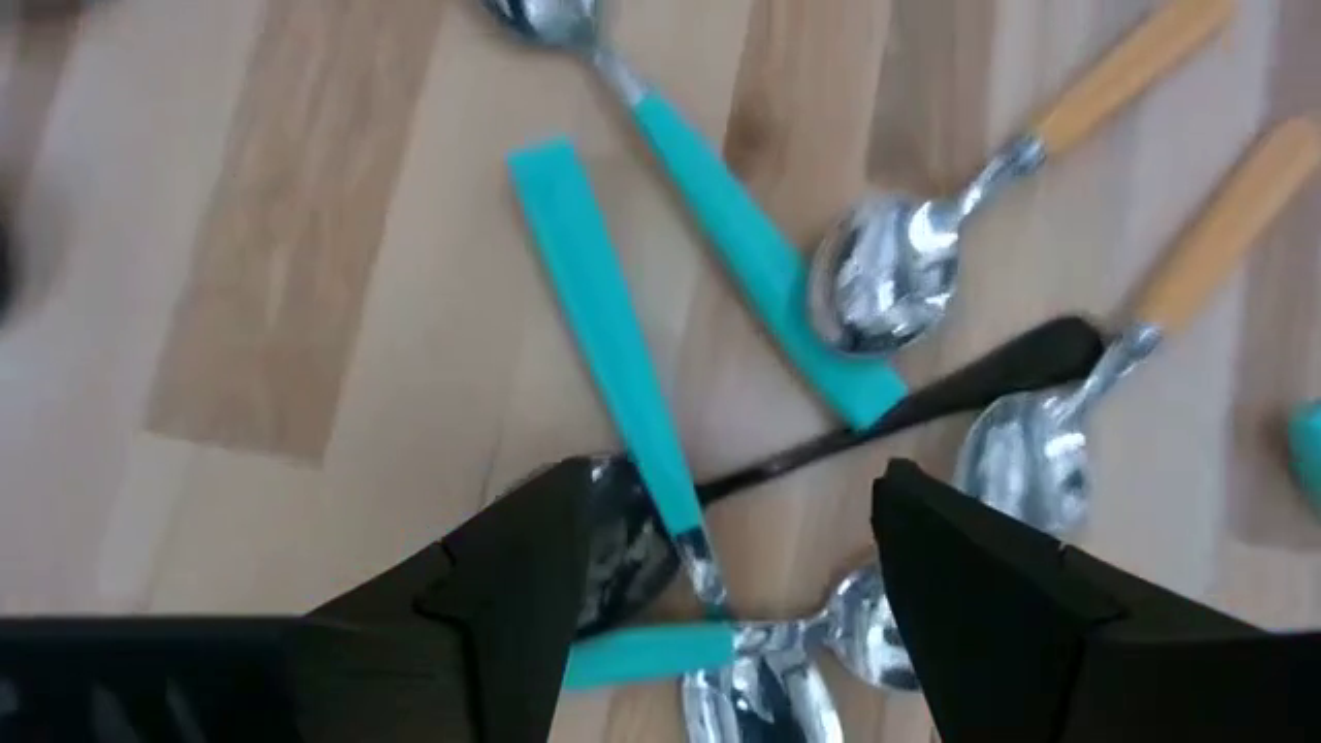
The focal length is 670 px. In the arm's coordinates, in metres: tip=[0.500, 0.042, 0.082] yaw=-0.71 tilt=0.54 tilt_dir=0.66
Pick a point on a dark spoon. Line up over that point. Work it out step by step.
Dark spoon: at (1047, 358)
Spot straight below the gripper: (679, 489)
Error right in the picture ≈ 0.111 m
Error up in the picture ≈ 0.038 m
Picture right, in the arm's axes = (cos(yaw), sin(yaw)) = (cos(-0.71), sin(-0.71)) = (0.758, -0.652)
Picture up, in the arm's axes = (-sin(yaw), cos(yaw)) = (0.652, 0.758)
Move = error right * picture right + error up * picture up = 0.111 * (0.758, -0.652) + 0.038 * (0.652, 0.758) = (0.109, -0.044) m
New position = tip + move = (0.500, 0.042) + (0.109, -0.044) = (0.609, -0.002) m
Length of the move = sqrt(0.109^2 + (-0.044)^2) = 0.118 m
Already lined up (within 0.02 m)? 0.118 >= 0.02, so no
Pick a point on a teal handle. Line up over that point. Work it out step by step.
Teal handle: at (859, 384)
Spot straight below the gripper: (679, 489)
Error right in the picture ≈ 0.050 m
Error up in the picture ≈ 0.029 m
Picture right, in the arm's axes = (cos(yaw), sin(yaw)) = (cos(-0.71), sin(-0.71)) = (0.758, -0.652)
Picture up, in the arm's axes = (-sin(yaw), cos(yaw)) = (0.652, 0.758)
Move = error right * picture right + error up * picture up = 0.050 * (0.758, -0.652) + 0.029 * (0.652, 0.758) = (0.057, -0.011) m
New position = tip + move = (0.500, 0.042) + (0.057, -0.011) = (0.557, 0.031) m
Length of the move = sqrt(0.057^2 + (-0.011)^2) = 0.058 m
Already lined up (within 0.02 m)? 0.058 >= 0.02, so no
